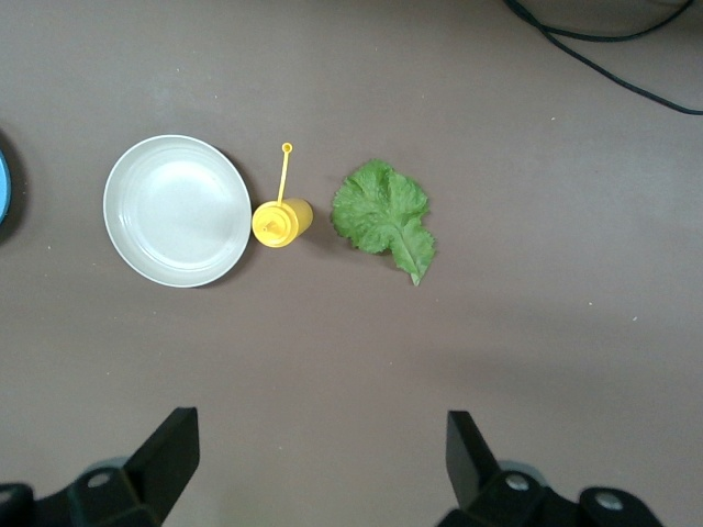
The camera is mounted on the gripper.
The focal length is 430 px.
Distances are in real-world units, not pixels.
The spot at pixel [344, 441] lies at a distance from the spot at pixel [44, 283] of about 491 millimetres.
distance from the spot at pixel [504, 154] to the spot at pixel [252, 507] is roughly 636 millimetres
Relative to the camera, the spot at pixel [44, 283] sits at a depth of 605 millimetres.
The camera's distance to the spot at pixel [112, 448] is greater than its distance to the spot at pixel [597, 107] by 118 millimetres.
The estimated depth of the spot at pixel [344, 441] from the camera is 625 millimetres.
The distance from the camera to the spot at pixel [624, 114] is 529 millimetres.
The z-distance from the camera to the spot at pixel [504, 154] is 544 millimetres.
